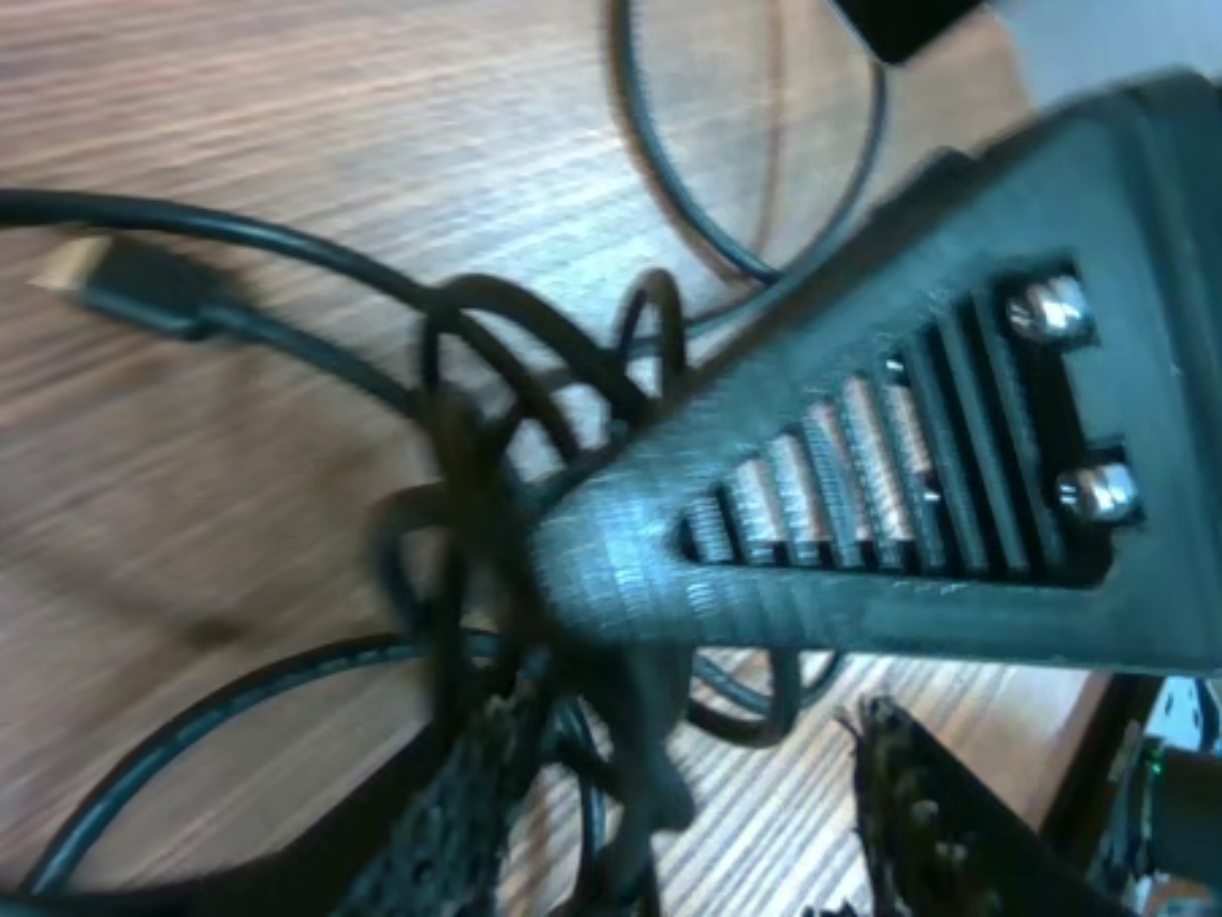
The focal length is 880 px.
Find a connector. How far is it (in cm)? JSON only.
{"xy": [147, 285], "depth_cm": 15.7}
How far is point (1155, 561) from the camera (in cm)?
9.5
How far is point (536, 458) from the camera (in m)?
0.220
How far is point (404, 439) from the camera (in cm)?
19.6
